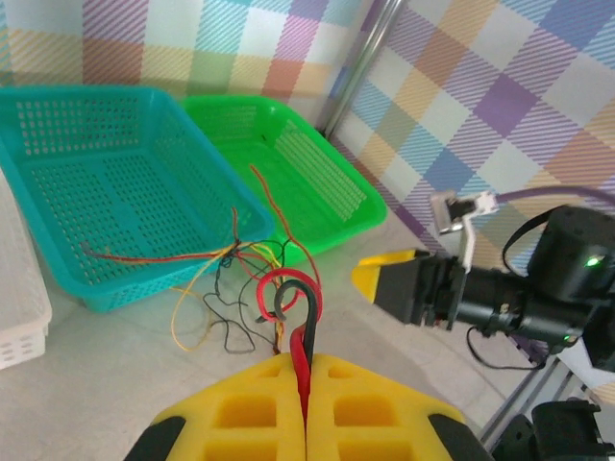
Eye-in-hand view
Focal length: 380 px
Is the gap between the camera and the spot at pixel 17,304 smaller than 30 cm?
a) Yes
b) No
b) No
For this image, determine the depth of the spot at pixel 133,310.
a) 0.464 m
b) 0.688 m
a) 0.464 m
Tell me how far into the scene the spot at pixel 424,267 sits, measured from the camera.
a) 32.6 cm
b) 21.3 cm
a) 32.6 cm
